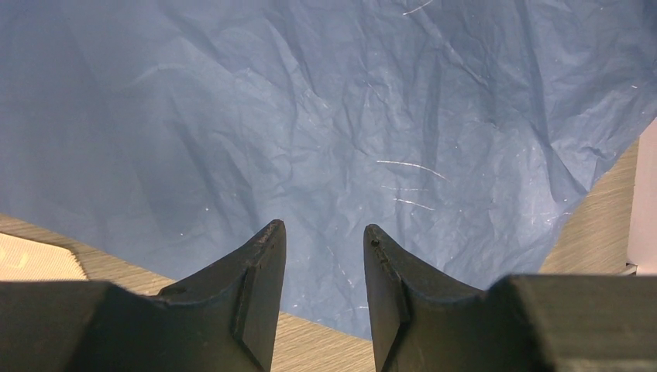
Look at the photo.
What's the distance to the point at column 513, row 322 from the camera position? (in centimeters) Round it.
3 cm

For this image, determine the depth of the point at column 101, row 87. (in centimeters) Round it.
18 cm

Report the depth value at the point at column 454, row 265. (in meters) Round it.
0.34 m

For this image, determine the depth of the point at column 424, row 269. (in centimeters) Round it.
9 cm

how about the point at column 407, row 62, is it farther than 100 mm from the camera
yes

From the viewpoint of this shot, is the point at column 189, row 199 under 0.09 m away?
no

